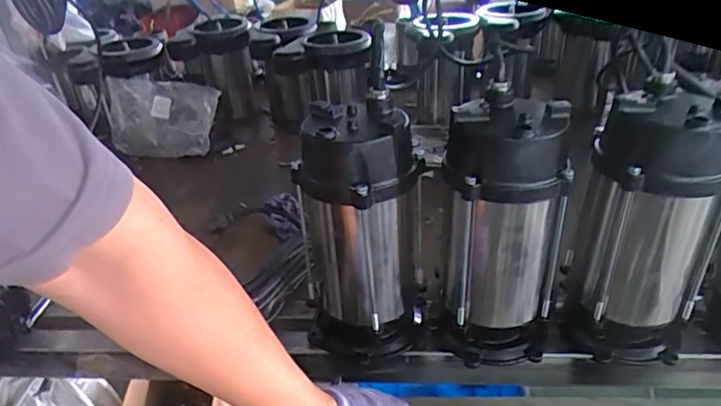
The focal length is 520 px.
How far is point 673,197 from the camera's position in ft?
1.589

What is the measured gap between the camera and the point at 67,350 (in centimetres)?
69.5

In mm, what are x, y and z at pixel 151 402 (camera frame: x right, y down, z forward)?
(-585, 560, 1466)

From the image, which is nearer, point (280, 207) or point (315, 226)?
point (315, 226)

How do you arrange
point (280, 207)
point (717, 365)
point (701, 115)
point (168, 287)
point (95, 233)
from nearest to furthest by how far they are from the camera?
point (95, 233), point (168, 287), point (701, 115), point (717, 365), point (280, 207)

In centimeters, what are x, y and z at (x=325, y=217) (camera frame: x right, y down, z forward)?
(-3.7, 1.5, 55.5)

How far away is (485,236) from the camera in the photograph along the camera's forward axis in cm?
54.4

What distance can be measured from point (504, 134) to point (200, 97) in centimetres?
87.9

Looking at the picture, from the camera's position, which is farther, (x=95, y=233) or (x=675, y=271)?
(x=675, y=271)

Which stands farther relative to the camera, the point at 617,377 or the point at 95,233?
the point at 617,377

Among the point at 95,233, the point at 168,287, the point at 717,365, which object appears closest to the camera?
the point at 95,233

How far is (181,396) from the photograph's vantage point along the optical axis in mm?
1453

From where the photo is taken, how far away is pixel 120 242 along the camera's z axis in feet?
1.047

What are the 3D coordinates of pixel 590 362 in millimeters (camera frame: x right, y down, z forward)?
(268, 186, 609)

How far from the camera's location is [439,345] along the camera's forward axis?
63.2 centimetres

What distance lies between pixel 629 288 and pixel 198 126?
0.955m

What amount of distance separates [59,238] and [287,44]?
36.94 inches

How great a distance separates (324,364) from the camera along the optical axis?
65.9 cm

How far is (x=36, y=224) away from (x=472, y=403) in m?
0.463

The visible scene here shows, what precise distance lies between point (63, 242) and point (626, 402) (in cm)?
55.4

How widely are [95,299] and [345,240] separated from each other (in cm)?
27.5

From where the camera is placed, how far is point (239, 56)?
4.323 ft

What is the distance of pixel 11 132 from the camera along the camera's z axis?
0.267 metres
